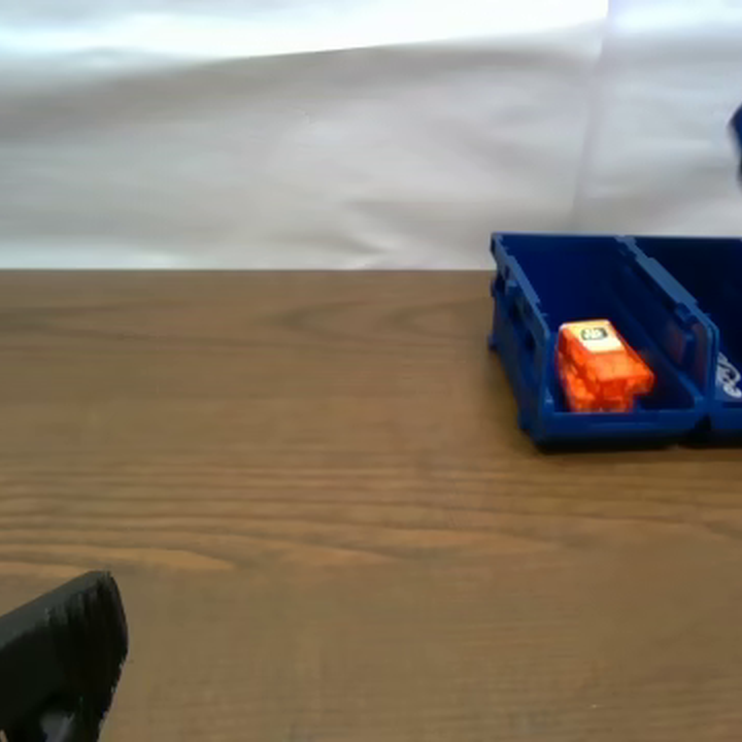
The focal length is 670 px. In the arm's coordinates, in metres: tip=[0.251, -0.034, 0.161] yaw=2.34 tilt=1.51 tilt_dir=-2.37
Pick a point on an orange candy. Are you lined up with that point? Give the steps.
Orange candy: at (604, 374)
Where the gripper would land if it went straight down: below the picture
Error right in the picture ≈ 0.091 m
Error up in the picture ≈ 0.284 m
Picture right, in the arm's axes = (cos(yaw), sin(yaw)) = (cos(2.34), sin(2.34)) = (-0.696, 0.718)
Picture up, in the arm's axes = (-sin(yaw), cos(yaw)) = (-0.718, -0.696)
Move = error right × picture right + error up × picture up = 0.091 × (-0.696, 0.718) + 0.284 × (-0.718, -0.696) = (-0.267, -0.132) m
New position = tip + move = (0.251, -0.034) + (-0.267, -0.132) = (-0.016, -0.166) m
Length of the move = √((-0.267)² + (-0.132)²) = 0.298 m
Lined up (within 0.02 m)? 0.298 ≥ 0.02, so no
